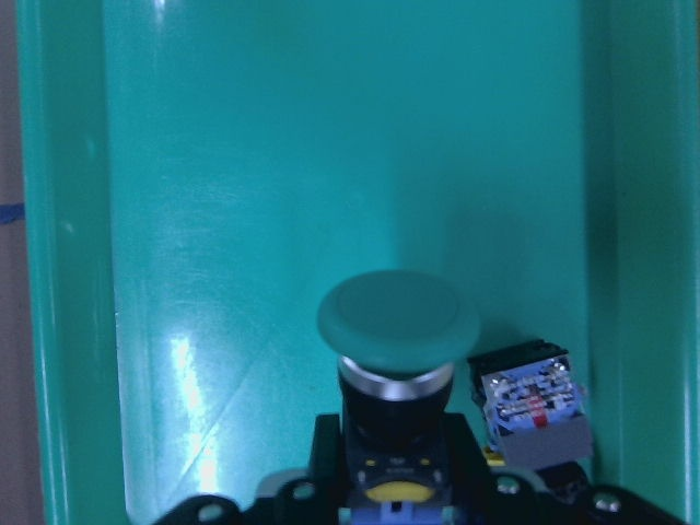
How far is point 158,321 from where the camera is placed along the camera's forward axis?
21.3 cm

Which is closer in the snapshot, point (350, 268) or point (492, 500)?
point (492, 500)

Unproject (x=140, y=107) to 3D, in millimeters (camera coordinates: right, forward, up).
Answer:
(-88, 210, 64)

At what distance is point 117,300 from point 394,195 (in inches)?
4.87

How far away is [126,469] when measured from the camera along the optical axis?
0.708ft

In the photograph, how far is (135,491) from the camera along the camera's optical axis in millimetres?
216

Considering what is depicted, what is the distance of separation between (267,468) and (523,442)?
0.105m

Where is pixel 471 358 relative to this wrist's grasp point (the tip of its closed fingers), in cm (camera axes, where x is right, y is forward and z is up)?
(3.6, 4.5, 1.9)

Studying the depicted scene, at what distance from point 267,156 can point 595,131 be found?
133mm

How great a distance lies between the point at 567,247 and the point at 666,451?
0.084m

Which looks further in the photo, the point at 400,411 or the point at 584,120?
the point at 584,120

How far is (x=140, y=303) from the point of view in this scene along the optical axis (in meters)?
0.213

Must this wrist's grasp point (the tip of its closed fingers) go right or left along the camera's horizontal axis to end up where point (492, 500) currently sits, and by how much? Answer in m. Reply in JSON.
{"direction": "right", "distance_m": 0.018}

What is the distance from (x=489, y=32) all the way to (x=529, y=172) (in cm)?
5.9

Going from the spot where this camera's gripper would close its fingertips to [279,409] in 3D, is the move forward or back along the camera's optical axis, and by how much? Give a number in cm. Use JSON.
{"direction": "forward", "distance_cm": 5.3}

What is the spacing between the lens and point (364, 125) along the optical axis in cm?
20.7

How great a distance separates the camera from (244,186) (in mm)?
210

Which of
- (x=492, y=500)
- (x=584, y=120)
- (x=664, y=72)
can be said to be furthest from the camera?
(x=584, y=120)

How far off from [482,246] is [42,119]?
17.5 centimetres

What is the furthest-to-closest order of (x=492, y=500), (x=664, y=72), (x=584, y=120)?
(x=584, y=120) → (x=664, y=72) → (x=492, y=500)

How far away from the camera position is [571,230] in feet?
0.676

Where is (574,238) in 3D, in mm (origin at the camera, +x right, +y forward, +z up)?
(90, 206, 10)

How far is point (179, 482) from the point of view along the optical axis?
21.5 cm

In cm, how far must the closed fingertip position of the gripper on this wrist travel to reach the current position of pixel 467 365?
5.9

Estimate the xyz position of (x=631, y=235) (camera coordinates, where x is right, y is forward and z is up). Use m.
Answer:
(0.109, 0.198, 0.010)

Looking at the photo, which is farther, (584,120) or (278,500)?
(584,120)

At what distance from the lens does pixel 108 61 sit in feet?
0.688
